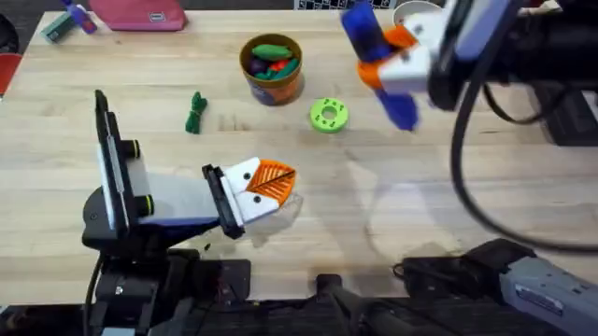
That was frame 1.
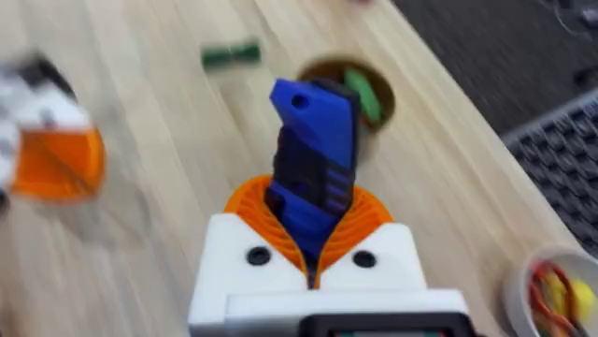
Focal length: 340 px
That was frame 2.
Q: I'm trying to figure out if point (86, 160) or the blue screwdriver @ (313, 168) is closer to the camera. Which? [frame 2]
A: Between point (86, 160) and the blue screwdriver @ (313, 168), the one that comes first in depth is the blue screwdriver @ (313, 168).
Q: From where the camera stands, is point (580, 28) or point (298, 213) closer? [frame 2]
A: Between point (580, 28) and point (298, 213), the one closer to the camera is point (298, 213).
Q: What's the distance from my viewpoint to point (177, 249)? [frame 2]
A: Point (177, 249) sits 16.4 inches from the camera.
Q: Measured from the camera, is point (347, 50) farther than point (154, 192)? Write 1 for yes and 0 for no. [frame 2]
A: 1
